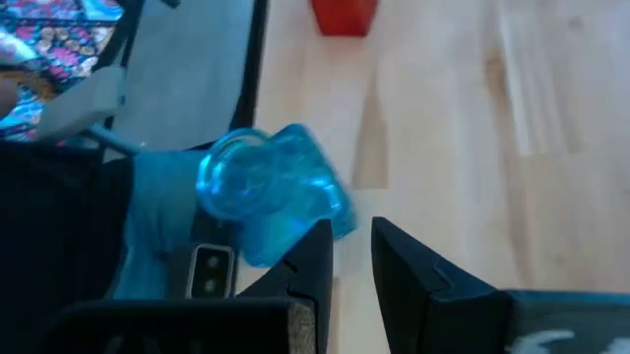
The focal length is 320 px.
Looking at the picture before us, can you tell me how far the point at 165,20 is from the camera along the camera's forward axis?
5.952ft

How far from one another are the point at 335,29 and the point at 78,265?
0.427 m

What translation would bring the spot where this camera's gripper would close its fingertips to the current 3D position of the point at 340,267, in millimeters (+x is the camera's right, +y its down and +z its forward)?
(4, 53, 142)

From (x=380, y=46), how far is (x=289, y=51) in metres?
0.097

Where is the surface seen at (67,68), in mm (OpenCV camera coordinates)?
(-1258, -539, 1560)

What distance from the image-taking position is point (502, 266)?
213mm

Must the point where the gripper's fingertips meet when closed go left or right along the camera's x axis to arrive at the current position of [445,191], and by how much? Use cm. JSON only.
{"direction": "right", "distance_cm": 8.3}

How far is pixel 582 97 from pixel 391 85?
0.139 meters

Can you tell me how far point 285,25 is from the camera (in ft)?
1.147

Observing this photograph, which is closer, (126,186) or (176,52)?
(126,186)

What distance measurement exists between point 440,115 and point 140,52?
2.026m

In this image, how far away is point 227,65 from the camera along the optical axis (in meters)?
1.519

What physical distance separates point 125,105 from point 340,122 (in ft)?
5.973

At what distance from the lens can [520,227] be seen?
21.6 cm

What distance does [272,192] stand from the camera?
17.4cm

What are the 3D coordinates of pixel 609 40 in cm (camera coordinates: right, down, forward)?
(21.0, -10.0, 23.1)

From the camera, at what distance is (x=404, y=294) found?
2.81 inches

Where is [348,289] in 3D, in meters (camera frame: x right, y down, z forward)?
(0.021, 0.086, 0.244)

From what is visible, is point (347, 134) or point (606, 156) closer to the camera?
point (606, 156)

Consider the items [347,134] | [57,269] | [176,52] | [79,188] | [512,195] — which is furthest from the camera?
[176,52]

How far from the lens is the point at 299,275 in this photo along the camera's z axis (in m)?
0.066

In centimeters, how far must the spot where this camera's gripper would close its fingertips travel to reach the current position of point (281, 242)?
8.3

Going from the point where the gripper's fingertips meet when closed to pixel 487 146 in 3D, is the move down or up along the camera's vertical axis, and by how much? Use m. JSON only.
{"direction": "up", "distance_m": 0.042}

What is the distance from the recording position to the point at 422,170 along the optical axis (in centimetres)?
25.1

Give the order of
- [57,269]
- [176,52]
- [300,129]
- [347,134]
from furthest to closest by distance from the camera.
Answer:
[176,52] → [57,269] → [347,134] → [300,129]

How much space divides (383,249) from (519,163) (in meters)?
0.193

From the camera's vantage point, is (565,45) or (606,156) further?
(565,45)
